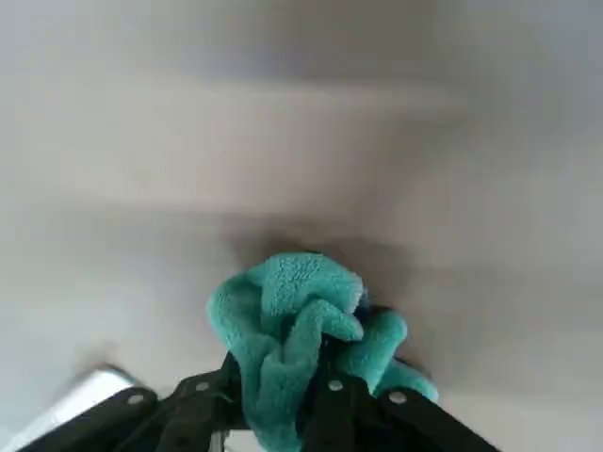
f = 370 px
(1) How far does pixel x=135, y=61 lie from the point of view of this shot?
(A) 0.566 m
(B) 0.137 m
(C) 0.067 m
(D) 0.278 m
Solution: B
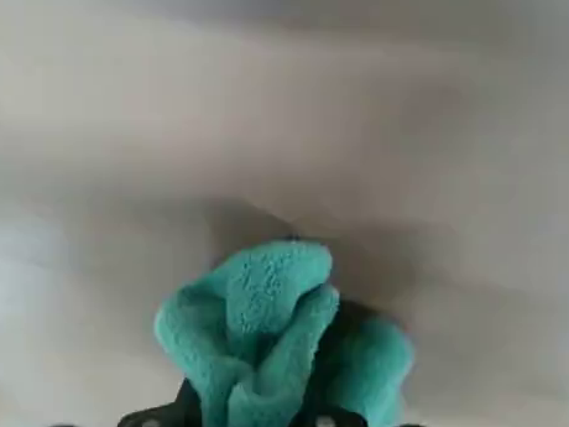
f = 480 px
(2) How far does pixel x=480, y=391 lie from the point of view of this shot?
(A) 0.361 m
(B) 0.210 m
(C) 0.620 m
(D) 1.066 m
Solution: B
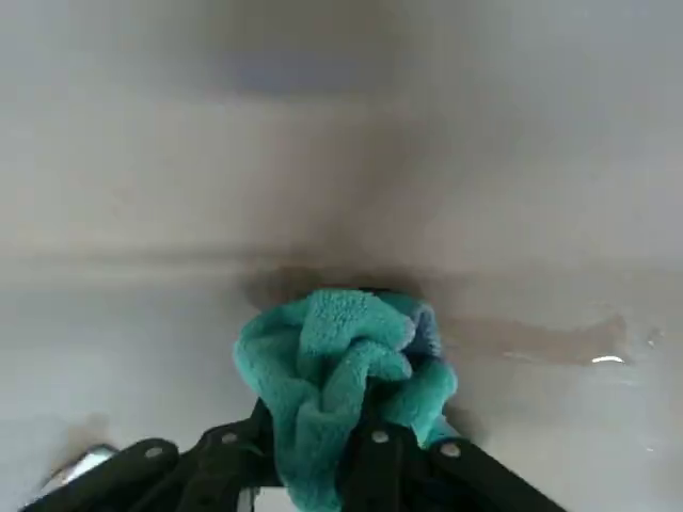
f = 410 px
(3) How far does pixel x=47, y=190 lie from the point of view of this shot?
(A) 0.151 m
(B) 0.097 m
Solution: A
